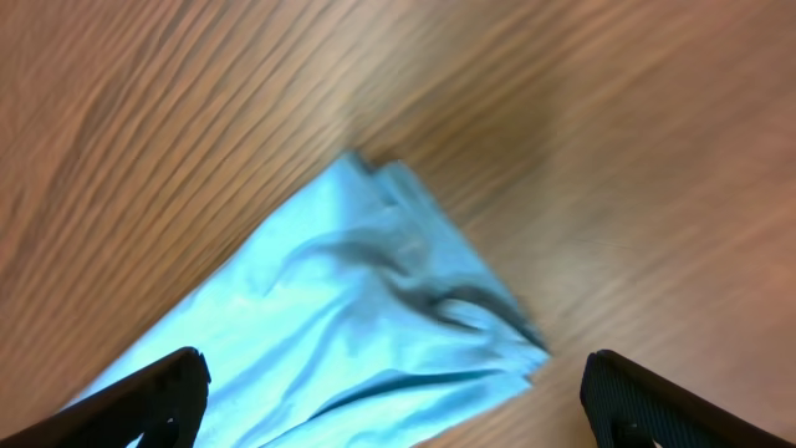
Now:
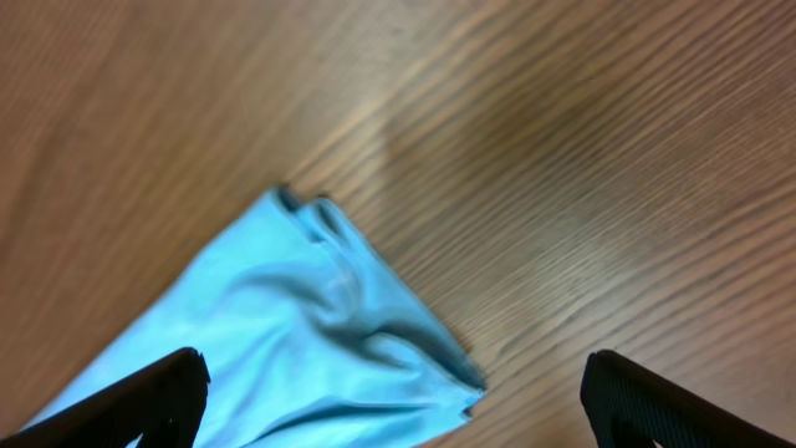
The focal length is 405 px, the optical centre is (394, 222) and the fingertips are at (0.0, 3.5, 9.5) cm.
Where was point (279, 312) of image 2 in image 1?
[345, 281]
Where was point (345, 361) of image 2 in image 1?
[412, 329]
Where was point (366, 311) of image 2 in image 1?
[434, 278]
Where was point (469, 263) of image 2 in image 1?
[538, 226]
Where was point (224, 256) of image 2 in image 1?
[289, 225]
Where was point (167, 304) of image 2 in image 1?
[221, 278]
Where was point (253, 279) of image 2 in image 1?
[319, 247]
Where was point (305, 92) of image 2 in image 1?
[385, 51]
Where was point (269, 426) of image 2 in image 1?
[324, 404]
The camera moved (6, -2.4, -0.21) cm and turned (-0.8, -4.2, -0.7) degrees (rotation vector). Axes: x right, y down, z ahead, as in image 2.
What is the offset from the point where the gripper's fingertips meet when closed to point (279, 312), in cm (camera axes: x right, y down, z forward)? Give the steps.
Match in image 1: (345, 281)
Lens distortion: small
Without the rotation = (345, 281) rotated by (0.8, 4.2, 0.7) degrees = (374, 274)
Shift in x = 374 − 279 = 95 px
Pixels from centre = 374 − 394 = -20 px
Depth = (focal length × move right − pixels from centre × move ahead) / shift = (405 × 6 − (-20) × (-0.21)) / 95 = (2430 − 4.2) / 95 = 2425.8 / 95 = 25.5 cm
Right of the camera = (x − centre x) × depth / focal length = (279 − 394) × 25.5 / 405 = -7.2 cm
Down from the camera = (y − centre y) × depth / focal length = (312 − 222) × 25.5 / 405 = 5.7 cm
From the fingertips = (right, down, depth) − fingertips = (-7.2, 5.7, 25.5) − (0.0, 3.5, 9.5) = (-7.2, 2.2, 16.0) cm
Between the fingers? no
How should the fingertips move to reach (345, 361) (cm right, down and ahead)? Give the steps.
Match in image 1: (412, 329)
Lens distortion: small
Without the rotation = (412, 329) rotated by (0.8, 4.2, 0.7) degrees = (440, 324)
Shift in x = 440 − 345 = 95 px
Pixels from centre = 440 − 394 = 46 px
Depth = (focal length × move right − pixels from centre × move ahead) / shift = (405 × 6 − 46 × (-0.21)) / 95 = (2430 − (-9.66)) / 95 = 2439.66 / 95 = 25.7 cm
Right of the camera = (x − centre x) × depth / focal length = (345 − 394) × 25.7 / 405 = -3.1 cm
Down from the camera = (y − centre y) × depth / focal length = (361 − 222) × 25.7 / 405 = 8.8 cm
From the fingertips = (right, down, depth) − fingertips = (-3.1, 8.8, 25.7) − (0.0, 3.5, 9.5) = (-3.1, 5.3, 16.2) cm
Between the fingers? no
